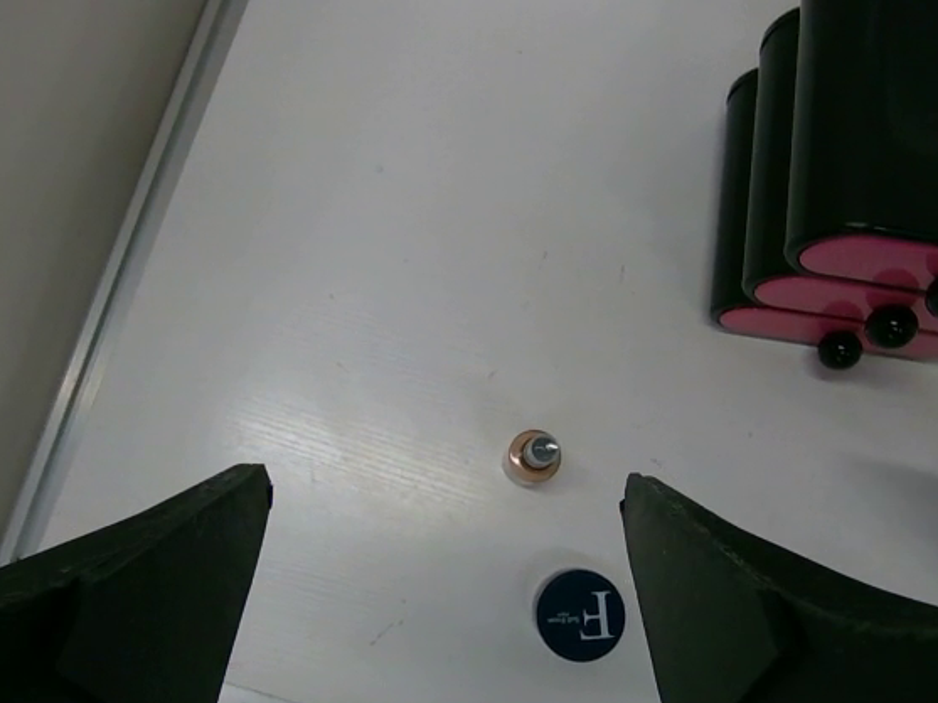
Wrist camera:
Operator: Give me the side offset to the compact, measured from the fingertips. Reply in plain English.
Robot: It's 85 millimeters right.
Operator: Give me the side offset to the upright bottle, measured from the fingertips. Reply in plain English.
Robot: It's 46 millimeters right.
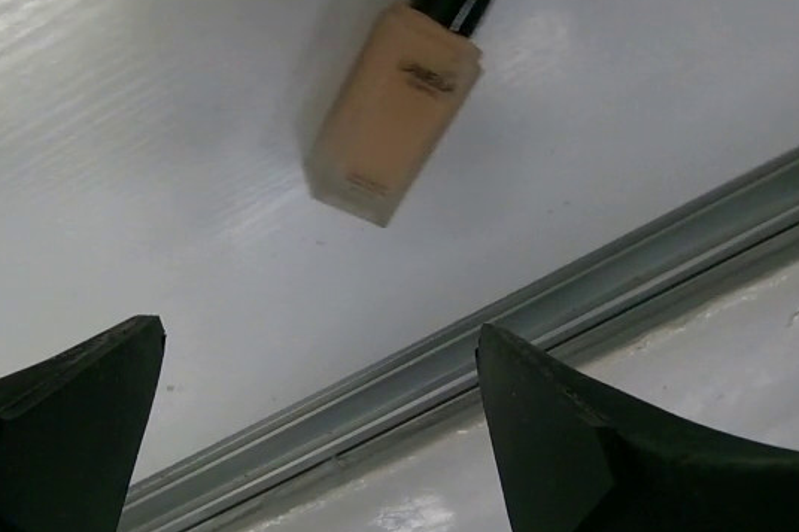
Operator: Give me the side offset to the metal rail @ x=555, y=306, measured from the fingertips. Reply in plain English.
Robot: It's 114 millimeters right.
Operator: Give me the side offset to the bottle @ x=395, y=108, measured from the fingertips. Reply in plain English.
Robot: It's 24 millimeters right.
